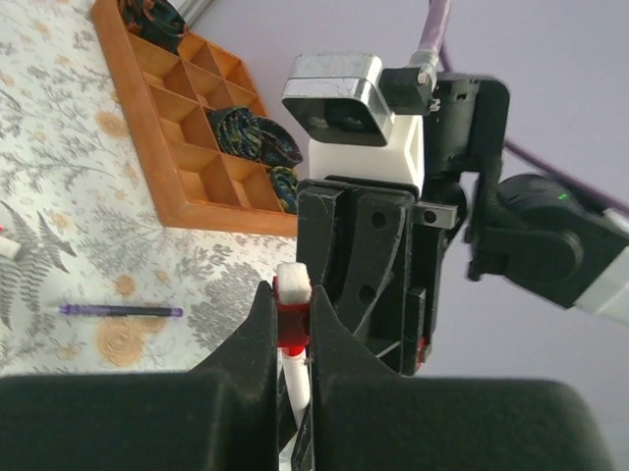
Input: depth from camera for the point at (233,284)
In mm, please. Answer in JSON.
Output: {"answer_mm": 507}
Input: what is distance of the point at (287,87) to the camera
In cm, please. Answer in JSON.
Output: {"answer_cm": 19}
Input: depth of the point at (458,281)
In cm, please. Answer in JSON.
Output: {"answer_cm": 68}
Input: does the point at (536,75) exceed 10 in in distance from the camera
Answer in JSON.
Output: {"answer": true}
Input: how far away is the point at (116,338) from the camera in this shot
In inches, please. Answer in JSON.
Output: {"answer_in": 14}
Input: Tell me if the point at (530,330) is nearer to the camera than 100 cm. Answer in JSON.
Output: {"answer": true}
